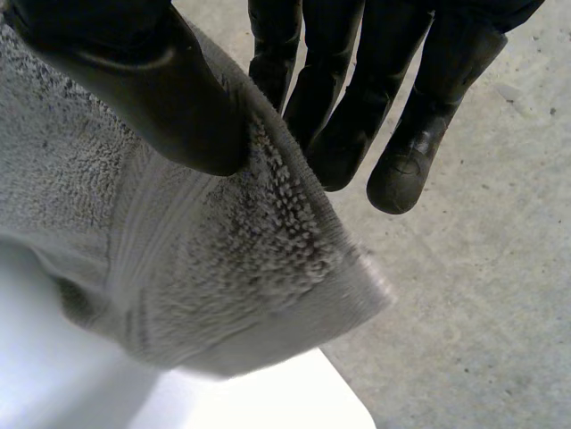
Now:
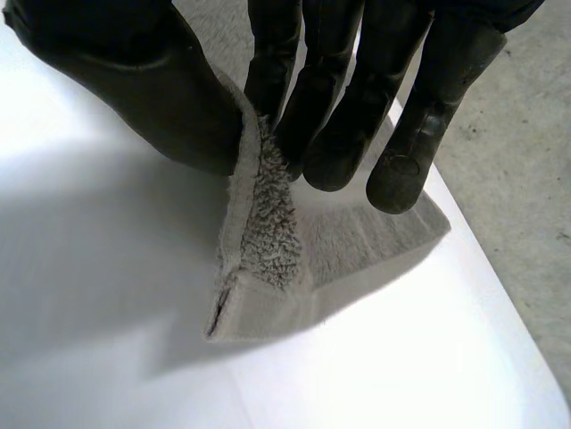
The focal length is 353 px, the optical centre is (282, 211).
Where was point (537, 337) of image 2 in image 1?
[349, 380]
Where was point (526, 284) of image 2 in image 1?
[332, 341]
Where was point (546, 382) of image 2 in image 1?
[356, 416]
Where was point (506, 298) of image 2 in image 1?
[321, 356]
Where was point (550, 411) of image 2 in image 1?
out of view
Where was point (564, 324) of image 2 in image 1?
[361, 366]
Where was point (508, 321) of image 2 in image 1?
[322, 375]
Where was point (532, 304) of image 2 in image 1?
[339, 356]
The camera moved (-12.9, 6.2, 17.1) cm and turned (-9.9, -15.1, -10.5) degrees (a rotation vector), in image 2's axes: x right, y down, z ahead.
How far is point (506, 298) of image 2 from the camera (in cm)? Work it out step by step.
Same point in image 1: (321, 356)
Lens distortion: small
With the camera's turn undone = (321, 356) rotated by (9.9, 15.1, 10.5) degrees = (392, 308)
Disparity in x = 392 - 506 = -114 px
Pixels from centre = 392 - 282 = 110 px
Depth = (focal length * move right - pixels from centre * move ahead) / disparity = (353 * (-12.9) - 110 * 17.1) / (-114) = (-4553.7 - 1881) / (-114) = -6434.7 / (-114) = 56.4 cm
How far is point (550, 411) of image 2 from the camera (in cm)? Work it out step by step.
Same point in image 1: out of view, so can't triangulate
Estimated depth ≈ 46.8 cm
